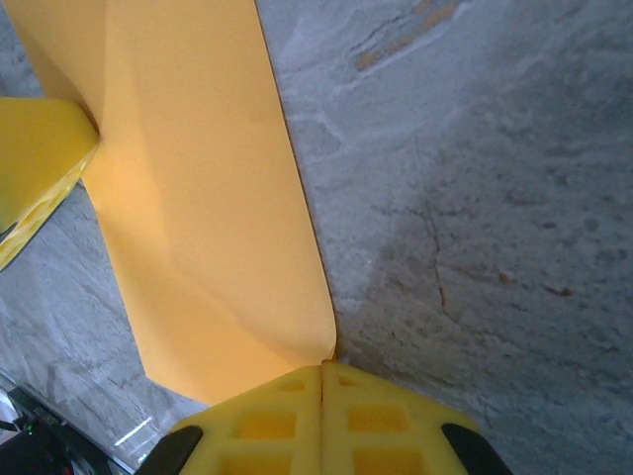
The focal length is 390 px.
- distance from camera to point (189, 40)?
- 0.084m.
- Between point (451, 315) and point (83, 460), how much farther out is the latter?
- 0.225m.
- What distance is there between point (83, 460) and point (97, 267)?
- 0.229m.
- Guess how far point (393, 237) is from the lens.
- 0.072m.
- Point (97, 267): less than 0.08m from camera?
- Nope.
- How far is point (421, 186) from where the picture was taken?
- 0.065m.
